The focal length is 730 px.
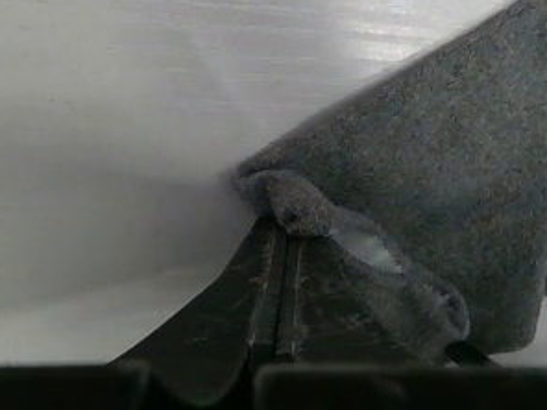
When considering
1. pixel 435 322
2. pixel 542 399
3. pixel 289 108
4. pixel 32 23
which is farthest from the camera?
pixel 435 322

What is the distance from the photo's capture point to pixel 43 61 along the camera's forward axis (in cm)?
11.9

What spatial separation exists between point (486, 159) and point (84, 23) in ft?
0.299

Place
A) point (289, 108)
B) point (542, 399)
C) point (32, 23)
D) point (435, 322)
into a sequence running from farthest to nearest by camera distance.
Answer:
1. point (435, 322)
2. point (289, 108)
3. point (32, 23)
4. point (542, 399)

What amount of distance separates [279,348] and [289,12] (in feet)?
0.219

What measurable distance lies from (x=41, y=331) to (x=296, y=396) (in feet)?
0.407

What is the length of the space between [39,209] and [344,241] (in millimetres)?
63

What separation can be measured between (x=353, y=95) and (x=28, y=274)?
7.1 centimetres

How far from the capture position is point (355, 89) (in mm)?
142

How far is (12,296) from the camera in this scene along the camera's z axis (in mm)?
142

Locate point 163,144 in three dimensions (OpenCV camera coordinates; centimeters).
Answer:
(-2.0, -1.1, 13.4)

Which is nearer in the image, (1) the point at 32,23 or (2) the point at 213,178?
(1) the point at 32,23

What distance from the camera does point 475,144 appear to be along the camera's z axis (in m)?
0.156

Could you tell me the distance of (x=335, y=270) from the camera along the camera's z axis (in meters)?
0.112

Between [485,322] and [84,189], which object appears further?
[485,322]

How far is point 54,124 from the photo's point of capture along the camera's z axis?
0.125 meters

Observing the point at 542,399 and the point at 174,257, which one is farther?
the point at 174,257

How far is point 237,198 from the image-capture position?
0.147 metres

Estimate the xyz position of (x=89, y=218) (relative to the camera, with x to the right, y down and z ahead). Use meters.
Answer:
(-0.034, 0.002, 0.138)

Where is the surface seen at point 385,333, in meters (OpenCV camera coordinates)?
(0.014, 0.015, 0.088)

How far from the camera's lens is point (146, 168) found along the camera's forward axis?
136 mm

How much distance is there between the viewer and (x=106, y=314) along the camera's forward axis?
0.151 metres

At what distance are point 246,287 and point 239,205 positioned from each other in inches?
1.72
